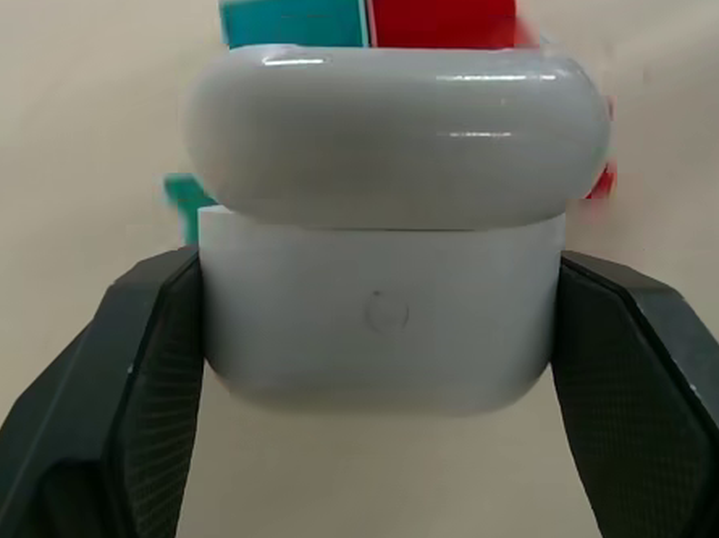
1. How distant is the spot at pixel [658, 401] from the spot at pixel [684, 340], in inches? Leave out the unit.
0.3
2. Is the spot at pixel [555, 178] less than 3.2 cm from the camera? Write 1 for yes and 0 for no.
0
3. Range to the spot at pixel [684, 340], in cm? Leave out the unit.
7.0
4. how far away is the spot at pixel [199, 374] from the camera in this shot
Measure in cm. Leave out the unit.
9.2
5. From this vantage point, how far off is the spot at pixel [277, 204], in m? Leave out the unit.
0.078
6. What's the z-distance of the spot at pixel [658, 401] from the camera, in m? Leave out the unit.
0.067
